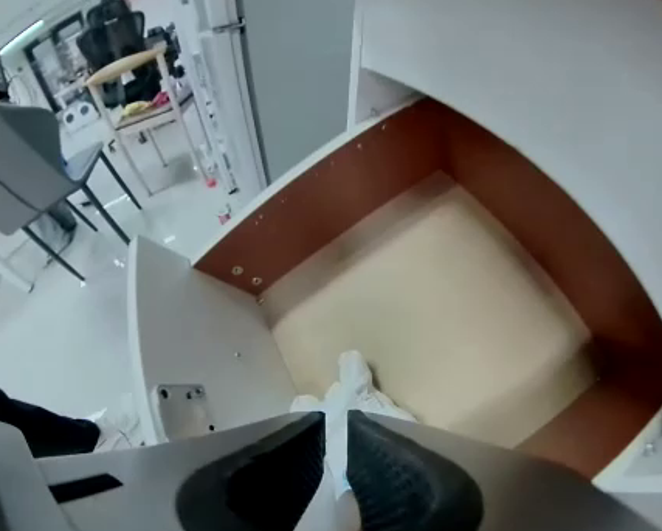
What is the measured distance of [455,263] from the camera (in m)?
0.234

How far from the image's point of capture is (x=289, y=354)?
0.849ft

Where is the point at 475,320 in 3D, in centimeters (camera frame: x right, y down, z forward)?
(14.3, 5.2, 20.7)

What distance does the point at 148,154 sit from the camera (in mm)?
1485

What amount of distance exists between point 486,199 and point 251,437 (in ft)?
0.935

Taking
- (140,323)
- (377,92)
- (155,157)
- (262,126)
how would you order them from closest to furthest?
(140,323) → (377,92) → (262,126) → (155,157)

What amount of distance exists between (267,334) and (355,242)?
0.491 ft

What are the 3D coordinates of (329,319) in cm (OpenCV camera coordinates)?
(-0.2, 6.0, 25.8)

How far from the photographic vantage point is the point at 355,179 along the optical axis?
9.01 inches

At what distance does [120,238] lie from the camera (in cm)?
104.1

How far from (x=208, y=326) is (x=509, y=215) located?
0.308 m

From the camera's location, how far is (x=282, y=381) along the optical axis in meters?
0.232

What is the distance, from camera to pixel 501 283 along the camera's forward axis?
0.209 meters

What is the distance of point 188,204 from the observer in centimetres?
116.5

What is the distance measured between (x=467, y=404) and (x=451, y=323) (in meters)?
0.080

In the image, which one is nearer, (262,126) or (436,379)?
(436,379)

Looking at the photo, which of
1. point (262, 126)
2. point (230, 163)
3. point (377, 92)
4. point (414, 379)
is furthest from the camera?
point (230, 163)

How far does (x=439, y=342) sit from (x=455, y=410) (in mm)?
68

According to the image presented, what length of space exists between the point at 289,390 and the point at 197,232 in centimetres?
105.6

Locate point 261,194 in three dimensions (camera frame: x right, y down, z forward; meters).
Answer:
(-0.062, -0.064, 0.207)

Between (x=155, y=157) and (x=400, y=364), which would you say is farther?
(x=155, y=157)

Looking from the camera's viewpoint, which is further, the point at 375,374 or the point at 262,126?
the point at 262,126

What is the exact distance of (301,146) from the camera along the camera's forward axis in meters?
0.607
